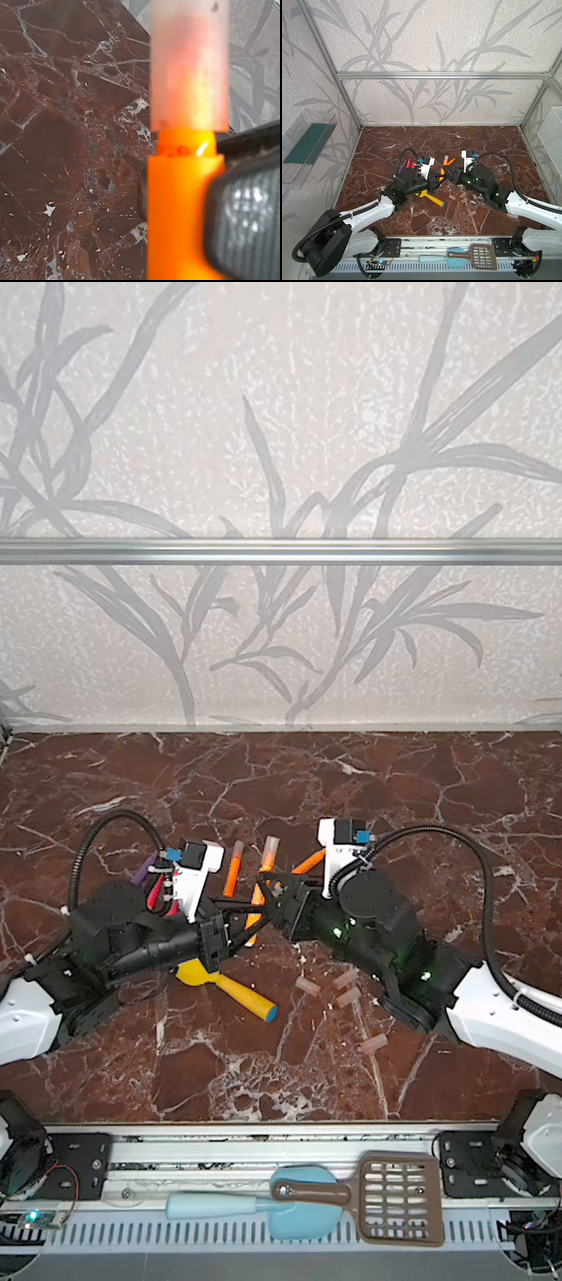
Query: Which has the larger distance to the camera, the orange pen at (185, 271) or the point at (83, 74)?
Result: The point at (83, 74).
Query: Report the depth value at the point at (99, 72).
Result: Approx. 52.6 cm.
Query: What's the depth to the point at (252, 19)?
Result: Approx. 66.3 cm.
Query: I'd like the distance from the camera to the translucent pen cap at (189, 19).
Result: Approx. 6.2 cm.
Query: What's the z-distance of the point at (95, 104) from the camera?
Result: Approx. 47.4 cm.
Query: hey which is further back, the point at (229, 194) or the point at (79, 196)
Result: The point at (79, 196).
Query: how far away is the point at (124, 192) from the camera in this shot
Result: Approx. 40.5 cm.
